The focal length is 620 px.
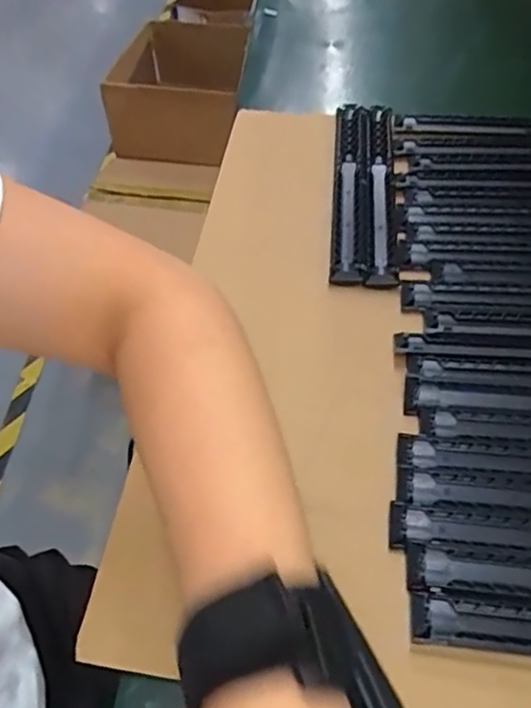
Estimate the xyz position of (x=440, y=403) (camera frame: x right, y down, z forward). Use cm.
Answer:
(10.7, 3.0, 38.3)

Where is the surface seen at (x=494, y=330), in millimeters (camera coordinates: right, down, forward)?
(152, -15, 417)

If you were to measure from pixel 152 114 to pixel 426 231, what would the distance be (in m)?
0.970

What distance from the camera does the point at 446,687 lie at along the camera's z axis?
0.293 m

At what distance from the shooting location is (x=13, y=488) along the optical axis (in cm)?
119.4

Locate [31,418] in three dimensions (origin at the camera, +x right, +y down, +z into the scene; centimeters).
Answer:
(-46.8, 12.9, 121.9)

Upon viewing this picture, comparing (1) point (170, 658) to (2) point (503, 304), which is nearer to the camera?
(1) point (170, 658)

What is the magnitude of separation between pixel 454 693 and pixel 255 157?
505 millimetres

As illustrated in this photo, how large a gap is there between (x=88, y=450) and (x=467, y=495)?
0.996m

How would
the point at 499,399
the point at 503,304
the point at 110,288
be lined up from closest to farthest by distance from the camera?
the point at 110,288 → the point at 499,399 → the point at 503,304

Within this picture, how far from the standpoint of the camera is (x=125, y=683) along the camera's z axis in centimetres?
30.2

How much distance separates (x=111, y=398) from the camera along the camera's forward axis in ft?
3.986

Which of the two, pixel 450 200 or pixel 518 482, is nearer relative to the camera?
pixel 518 482

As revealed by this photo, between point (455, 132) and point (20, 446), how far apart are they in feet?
3.272

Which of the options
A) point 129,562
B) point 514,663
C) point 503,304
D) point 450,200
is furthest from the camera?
point 450,200

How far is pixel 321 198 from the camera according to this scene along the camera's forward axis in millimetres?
619

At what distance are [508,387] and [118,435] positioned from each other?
946mm

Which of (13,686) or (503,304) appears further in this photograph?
(503,304)

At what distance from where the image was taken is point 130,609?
1.047 ft

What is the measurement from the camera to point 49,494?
3.934 feet

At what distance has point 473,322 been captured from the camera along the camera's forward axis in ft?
1.391

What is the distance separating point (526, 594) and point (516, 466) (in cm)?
7.2

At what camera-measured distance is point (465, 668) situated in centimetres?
29.7
